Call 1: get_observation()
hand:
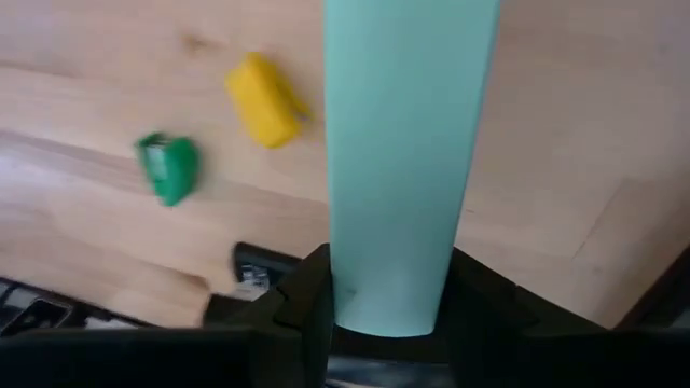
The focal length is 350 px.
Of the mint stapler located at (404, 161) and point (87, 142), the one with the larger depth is point (87, 142).
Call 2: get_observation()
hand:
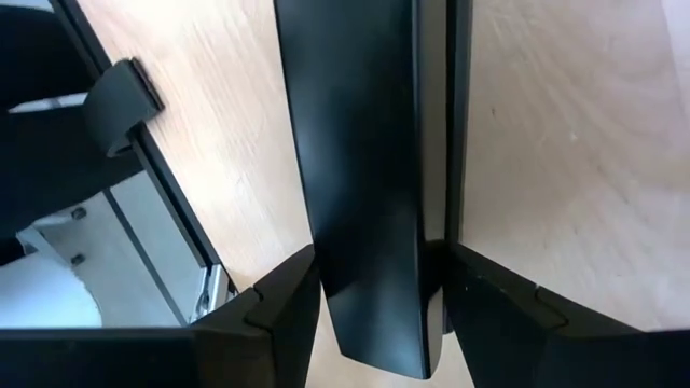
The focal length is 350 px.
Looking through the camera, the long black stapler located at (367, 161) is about 8 centimetres away.
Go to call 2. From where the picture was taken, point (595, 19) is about 7 centimetres away.
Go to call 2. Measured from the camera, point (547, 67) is 8 centimetres away.
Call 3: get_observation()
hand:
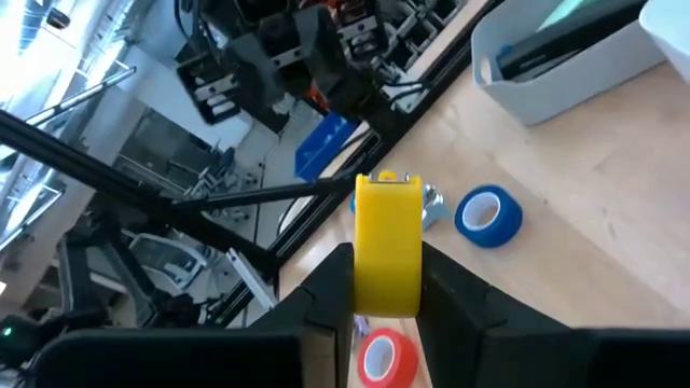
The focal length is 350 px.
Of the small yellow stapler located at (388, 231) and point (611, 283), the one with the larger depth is point (611, 283).
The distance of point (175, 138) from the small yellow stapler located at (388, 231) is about 533 centimetres.
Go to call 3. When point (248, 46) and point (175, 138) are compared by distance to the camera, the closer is point (248, 46).
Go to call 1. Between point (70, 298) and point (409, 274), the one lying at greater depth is point (70, 298).
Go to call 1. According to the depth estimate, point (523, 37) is 12 centimetres from the camera.
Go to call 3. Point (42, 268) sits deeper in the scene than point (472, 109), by 391 centimetres.
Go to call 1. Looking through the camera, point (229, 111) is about 18 centimetres away.
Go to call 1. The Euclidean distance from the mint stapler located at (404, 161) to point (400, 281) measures 3 centimetres.
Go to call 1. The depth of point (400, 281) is 8 centimetres.
